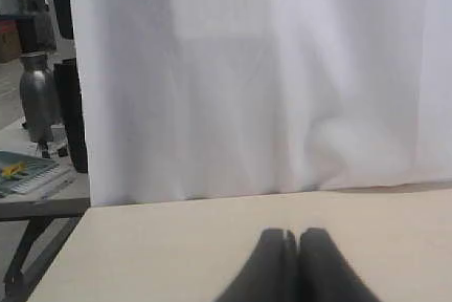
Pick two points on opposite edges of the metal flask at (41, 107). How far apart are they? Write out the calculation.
Real span ≈ 15.4 cm
Opposite edges: (30, 53), (48, 141)
Span in pixels = √((48 - 30)² + (141 - 53)²) = 90 px
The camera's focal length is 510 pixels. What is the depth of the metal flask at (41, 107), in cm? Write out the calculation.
Distance = focal length × real span / span in pixels = 510 × 15.4 / 90 = 87.3 cm
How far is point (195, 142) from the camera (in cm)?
66.6
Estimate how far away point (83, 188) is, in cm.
75.2
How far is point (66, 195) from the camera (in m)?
0.732
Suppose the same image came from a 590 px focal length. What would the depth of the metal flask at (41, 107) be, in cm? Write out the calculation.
Distance = focal length × real span / span in pixels = 590 × 15.4 / 90 = 101.0 cm
